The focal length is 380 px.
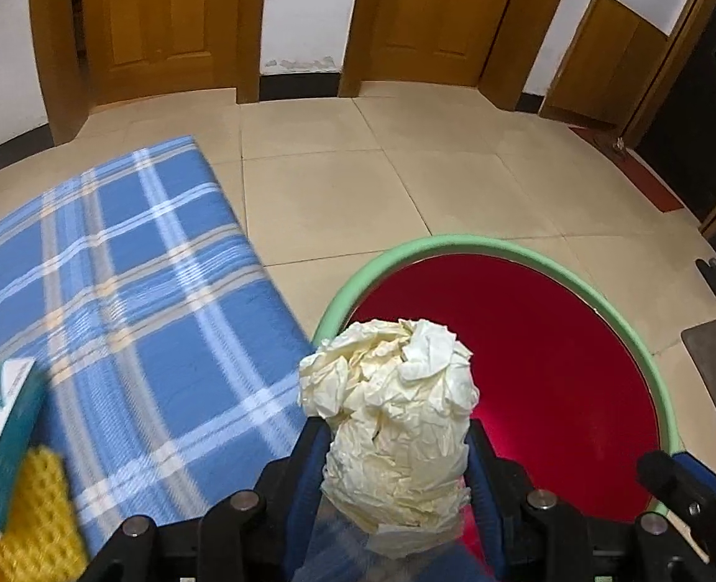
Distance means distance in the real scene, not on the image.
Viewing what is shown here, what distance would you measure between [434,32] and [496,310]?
1.934m

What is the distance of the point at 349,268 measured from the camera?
96.0cm

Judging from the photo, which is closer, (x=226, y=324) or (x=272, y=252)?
(x=226, y=324)

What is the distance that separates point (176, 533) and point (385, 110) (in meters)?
1.737

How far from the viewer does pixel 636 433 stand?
20.8cm

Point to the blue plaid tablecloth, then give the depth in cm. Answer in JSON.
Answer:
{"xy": [126, 292], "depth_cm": 18.1}

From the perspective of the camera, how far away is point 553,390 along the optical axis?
12.35 inches

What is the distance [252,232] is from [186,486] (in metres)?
0.934

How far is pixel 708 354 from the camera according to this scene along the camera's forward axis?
932 millimetres

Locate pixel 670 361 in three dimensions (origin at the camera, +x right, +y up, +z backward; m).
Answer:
(0.985, -0.201, -0.899)

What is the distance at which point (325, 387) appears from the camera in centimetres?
11.0

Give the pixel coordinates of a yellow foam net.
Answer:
(33,528)

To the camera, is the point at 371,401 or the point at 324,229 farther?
the point at 324,229

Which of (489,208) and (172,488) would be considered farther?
(489,208)

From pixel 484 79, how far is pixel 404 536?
7.738 ft

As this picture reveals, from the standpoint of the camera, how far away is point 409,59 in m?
1.744

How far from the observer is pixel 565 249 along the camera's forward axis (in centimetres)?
114.6

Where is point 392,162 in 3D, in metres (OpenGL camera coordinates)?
(0.113, 0.454, -1.293)

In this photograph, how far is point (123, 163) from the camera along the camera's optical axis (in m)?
0.253
